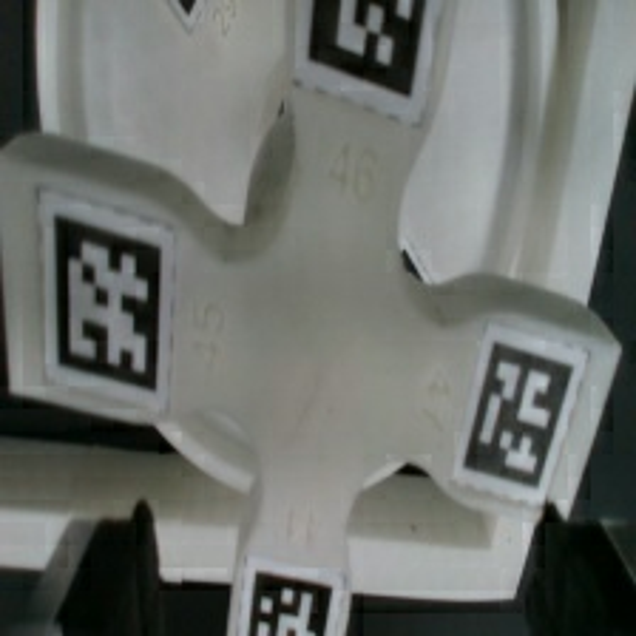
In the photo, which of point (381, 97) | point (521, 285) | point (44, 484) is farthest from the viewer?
point (44, 484)

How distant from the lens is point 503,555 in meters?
0.226

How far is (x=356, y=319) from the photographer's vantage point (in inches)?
3.72

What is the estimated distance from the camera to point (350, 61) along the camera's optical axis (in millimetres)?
81

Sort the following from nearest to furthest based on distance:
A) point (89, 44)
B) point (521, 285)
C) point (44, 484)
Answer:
point (521, 285) < point (89, 44) < point (44, 484)

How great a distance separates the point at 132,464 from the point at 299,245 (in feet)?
0.578

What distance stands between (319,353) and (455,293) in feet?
0.103

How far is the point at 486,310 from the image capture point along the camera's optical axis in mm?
96

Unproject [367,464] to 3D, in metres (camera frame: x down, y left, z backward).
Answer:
(0.020, -0.010, -0.104)

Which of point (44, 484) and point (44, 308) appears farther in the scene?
point (44, 484)

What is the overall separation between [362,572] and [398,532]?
0.072ft

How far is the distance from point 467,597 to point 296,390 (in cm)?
17.1

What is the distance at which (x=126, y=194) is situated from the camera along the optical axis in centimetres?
8.5

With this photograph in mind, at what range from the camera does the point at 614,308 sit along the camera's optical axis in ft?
0.744

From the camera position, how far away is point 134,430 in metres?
0.231

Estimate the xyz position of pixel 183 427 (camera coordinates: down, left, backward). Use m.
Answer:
(0.031, 0.068, -0.218)

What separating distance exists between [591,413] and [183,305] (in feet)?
0.304

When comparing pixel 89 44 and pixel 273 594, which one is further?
pixel 89 44

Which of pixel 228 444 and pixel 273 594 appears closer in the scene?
pixel 273 594

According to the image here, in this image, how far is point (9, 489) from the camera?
212mm

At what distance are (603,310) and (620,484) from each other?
2.76 inches

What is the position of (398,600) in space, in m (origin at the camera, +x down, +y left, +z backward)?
(0.097, -0.046, -0.269)

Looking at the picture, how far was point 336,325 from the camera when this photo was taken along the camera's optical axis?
95 millimetres
